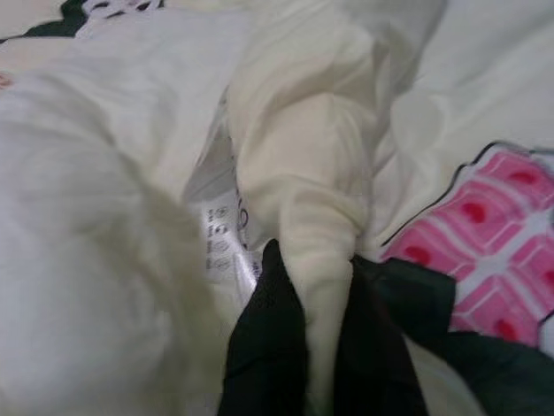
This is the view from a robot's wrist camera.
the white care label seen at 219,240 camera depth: 13 cm
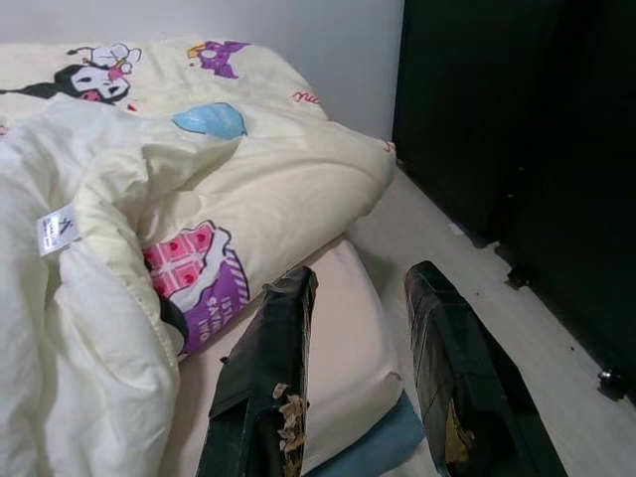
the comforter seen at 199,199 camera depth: 44 cm
